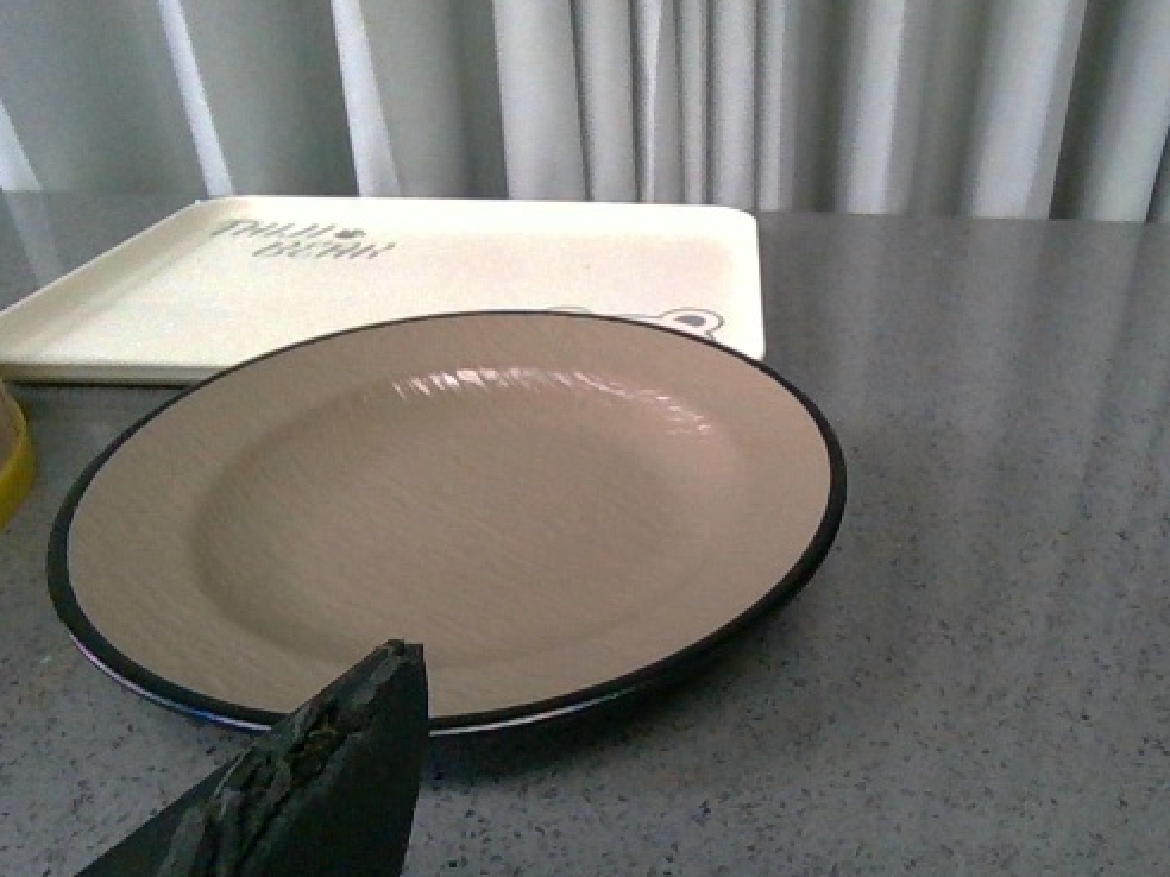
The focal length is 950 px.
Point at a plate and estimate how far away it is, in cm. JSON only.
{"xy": [552, 500], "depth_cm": 32.3}
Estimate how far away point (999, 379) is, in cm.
46.3
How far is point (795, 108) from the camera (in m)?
0.68
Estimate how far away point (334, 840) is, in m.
0.08
